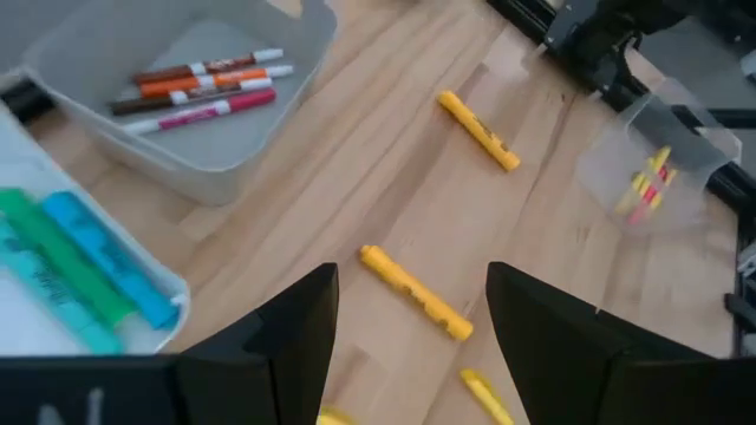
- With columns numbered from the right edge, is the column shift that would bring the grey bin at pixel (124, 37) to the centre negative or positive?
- Negative
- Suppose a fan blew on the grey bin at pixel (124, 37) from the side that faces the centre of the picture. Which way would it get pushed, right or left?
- Left
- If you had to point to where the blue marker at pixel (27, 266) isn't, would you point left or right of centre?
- Right
